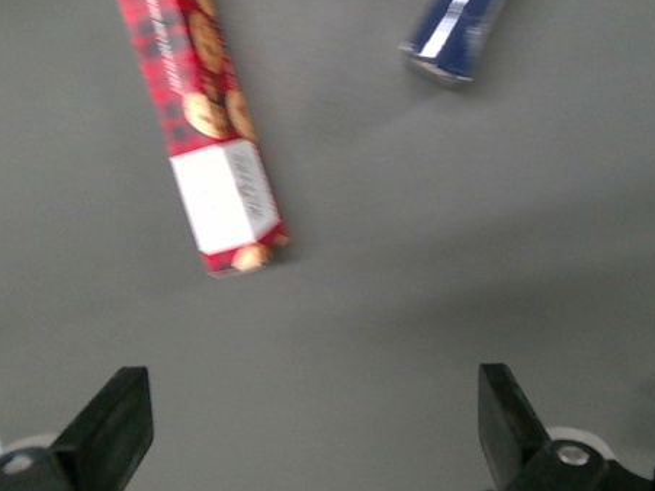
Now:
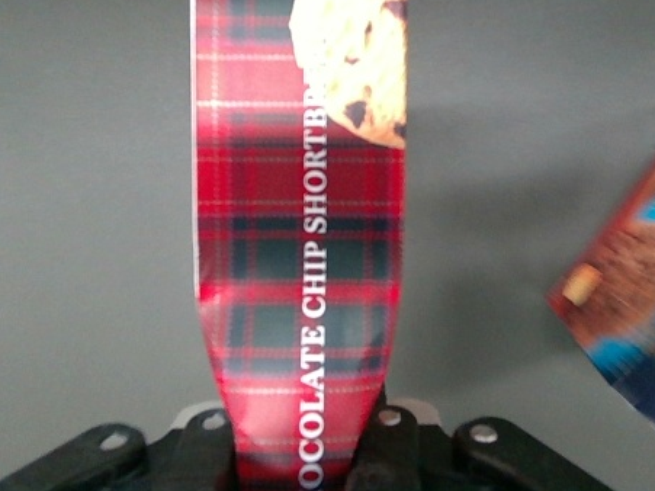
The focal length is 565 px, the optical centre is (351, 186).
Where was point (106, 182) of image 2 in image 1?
[76, 21]
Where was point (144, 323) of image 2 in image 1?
[115, 117]
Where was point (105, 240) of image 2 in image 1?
[81, 62]
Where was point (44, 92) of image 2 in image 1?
out of view
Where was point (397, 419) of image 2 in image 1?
on the gripper
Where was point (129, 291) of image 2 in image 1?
[102, 96]
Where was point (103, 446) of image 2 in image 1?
on the gripper
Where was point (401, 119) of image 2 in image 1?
moved
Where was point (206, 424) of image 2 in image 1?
on the gripper
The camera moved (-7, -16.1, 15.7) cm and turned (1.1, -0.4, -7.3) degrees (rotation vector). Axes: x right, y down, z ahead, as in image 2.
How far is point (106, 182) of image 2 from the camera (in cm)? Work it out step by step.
In image 1: (76, 21)
Lens distortion: small
With the camera's turn undone = (76, 21) rotated by (-1.1, 0.4, 7.3) degrees = (105, 0)
Parallax in y = 0 - 182 = -182 px
Pixels from centre = 0 - 186 = -186 px
Depth = (focal length * move down - pixels from centre * move ahead) / parallax = (565 * (-16.1) - (-186) * 15.7) / (-182) = (-9096.5 - (-2920.2)) / (-182) = -6176.3 / (-182) = 33.9 cm
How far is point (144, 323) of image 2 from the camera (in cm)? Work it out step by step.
In image 1: (115, 117)
Lens distortion: small
With the camera's turn undone = (115, 117) rotated by (-1.1, 0.4, 7.3) degrees = (130, 99)
Parallax in y = 99 - 323 = -224 px
Pixels from centre = 99 - 186 = -87 px
Depth = (focal length * move down - pixels from centre * move ahead) / parallax = (565 * (-16.1) - (-87) * 15.7) / (-224) = (-9096.5 - (-1365.9)) / (-224) = -7730.6 / (-224) = 34.5 cm
